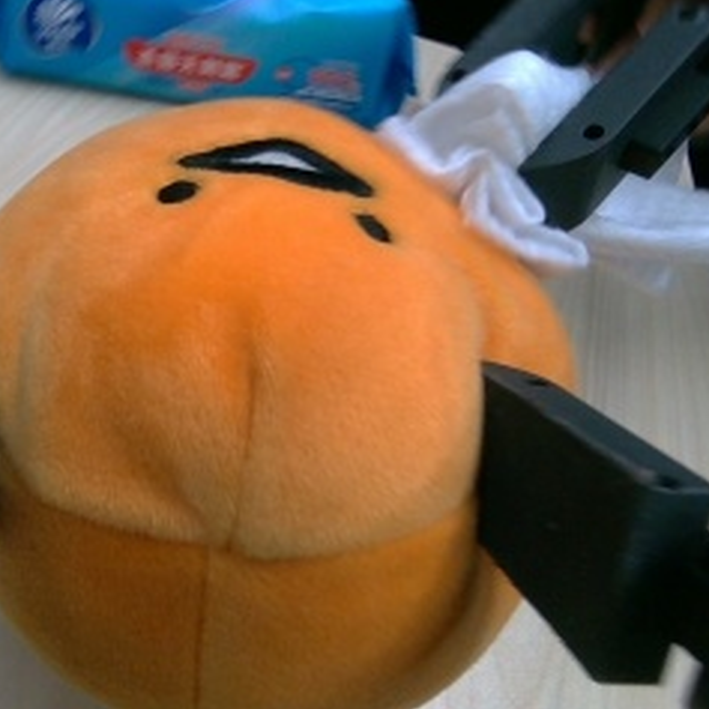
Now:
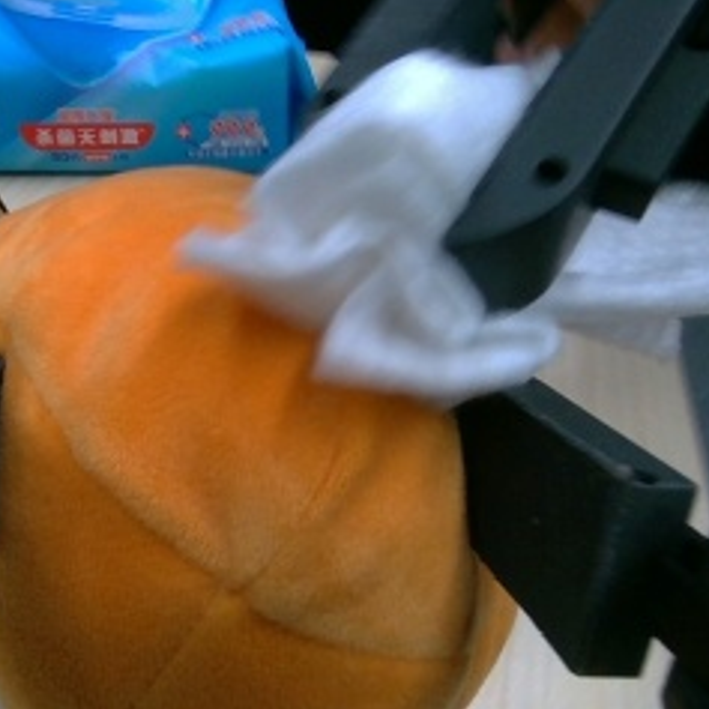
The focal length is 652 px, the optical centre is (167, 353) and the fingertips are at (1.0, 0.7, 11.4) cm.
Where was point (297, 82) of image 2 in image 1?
[400, 50]
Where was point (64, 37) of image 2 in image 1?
out of view
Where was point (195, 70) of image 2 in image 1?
[310, 13]
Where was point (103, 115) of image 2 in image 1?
[209, 44]
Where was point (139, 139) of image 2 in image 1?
[238, 74]
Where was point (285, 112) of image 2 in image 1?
[382, 74]
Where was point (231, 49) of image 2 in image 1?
out of view
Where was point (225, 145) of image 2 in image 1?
[319, 94]
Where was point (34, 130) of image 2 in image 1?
[138, 48]
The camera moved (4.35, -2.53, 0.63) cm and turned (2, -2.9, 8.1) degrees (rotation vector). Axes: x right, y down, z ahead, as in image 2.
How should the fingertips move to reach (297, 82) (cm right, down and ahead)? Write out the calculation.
In image 1: (400, 50)
Lens distortion: small
Without the rotation = (400, 50) rotated by (-2, 2.9, -8.1) degrees = (390, 40)
Disparity in x = 390 - 297 = 93 px
Pixels from centre = 390 - 167 = 223 px
Depth = (focal length * move right - pixels from centre * move ahead) / disparity = (652 * 4.35 - 223 * 0.63) / 93 = (2836.2 - 140.49) / 93 = 2695.71 / 93 = 29.0 cm
Right of the camera = (x - centre x) * depth / focal length = (297 - 167) * 29.0 / 652 = 5.8 cm
Down from the camera = (y - centre y) * depth / focal length = (82 - 353) * 29.0 / 652 = -12.1 cm
Offset = (right, down, depth) - fingertips = (5.8, -12.1, 29.0) - (1.0, 0.7, 11.4) = (4.8, -12.8, 17.6) cm
Between the fingers? no
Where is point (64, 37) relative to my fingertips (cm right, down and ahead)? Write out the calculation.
In image 1: out of view, so can't triangulate
Estimated depth: about 28.1 cm
Right of the camera = (x - centre x) * depth / focal length = (64 - 167) * 28.1 / 652 = -4.4 cm
Down from the camera = (y - centre y) * depth / focal length = (37 - 353) * 28.1 / 652 = -13.6 cm
Offset = (right, down, depth) - fingertips = (-4.4, -13.6, 28.1) - (1.0, 0.7, 11.4) = (-5.4, -14.3, 16.7) cm
Between the fingers? no
